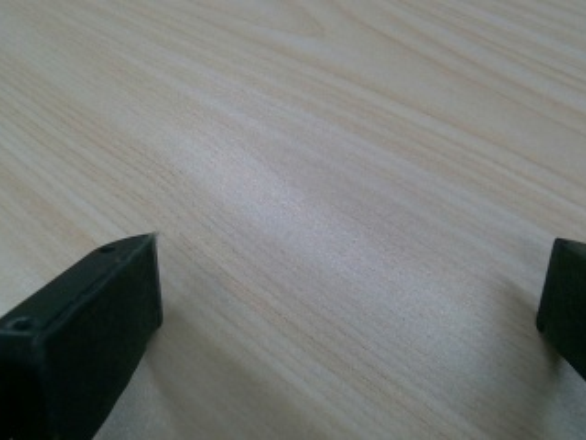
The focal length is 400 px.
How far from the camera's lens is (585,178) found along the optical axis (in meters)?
0.113

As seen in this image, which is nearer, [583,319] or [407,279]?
[583,319]

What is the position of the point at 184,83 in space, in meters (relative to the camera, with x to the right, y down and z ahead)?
(-0.037, -0.046, 0.136)

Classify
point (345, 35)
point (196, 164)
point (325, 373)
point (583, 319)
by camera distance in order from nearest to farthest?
point (583, 319) < point (325, 373) < point (196, 164) < point (345, 35)

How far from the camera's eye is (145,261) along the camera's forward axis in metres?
0.079

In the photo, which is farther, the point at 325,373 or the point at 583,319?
the point at 325,373

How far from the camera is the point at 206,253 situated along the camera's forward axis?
0.107 m

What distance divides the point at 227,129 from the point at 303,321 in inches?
2.55

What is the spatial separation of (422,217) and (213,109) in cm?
7.4

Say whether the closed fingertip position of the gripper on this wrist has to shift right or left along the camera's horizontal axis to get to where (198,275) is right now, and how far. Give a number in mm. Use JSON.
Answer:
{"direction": "left", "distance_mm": 38}

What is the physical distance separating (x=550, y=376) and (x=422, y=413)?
32 mm

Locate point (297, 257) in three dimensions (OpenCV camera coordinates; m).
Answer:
(0.001, 0.010, 0.106)

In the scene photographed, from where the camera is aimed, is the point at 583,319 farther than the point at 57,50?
No

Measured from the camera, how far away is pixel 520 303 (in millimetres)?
98

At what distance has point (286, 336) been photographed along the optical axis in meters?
0.096

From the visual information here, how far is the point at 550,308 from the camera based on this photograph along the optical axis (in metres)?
0.080

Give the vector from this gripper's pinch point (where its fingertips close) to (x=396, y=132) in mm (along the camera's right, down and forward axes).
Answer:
(19, -34, 12)

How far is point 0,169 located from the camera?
0.400 ft

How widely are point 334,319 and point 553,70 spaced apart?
0.116 m

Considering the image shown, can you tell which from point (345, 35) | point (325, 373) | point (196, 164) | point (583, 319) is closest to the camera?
point (583, 319)

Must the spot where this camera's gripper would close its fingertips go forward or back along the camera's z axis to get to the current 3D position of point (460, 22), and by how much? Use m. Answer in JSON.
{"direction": "forward", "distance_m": 0.034}

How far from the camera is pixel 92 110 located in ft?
0.431

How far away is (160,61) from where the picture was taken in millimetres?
141

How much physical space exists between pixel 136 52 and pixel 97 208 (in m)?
0.063

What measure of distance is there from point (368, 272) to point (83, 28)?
13.8cm

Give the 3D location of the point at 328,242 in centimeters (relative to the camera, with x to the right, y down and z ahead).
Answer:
(1.0, 0.6, 10.7)

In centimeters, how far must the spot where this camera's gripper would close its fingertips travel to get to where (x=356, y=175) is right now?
2.1
